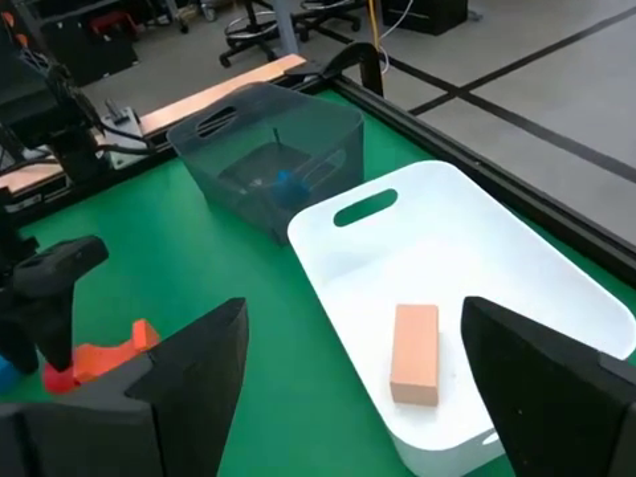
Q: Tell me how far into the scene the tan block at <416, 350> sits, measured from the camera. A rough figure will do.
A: 28 centimeters.
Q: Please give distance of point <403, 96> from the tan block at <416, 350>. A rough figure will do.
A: 224 centimeters.
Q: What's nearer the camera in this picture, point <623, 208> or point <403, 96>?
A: Point <623, 208>.
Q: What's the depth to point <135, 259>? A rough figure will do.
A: 46 centimeters.
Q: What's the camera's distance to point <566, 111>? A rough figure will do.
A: 192 centimeters.
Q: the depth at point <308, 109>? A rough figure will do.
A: 48 centimeters.
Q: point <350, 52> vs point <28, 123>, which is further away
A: Point <350, 52>.
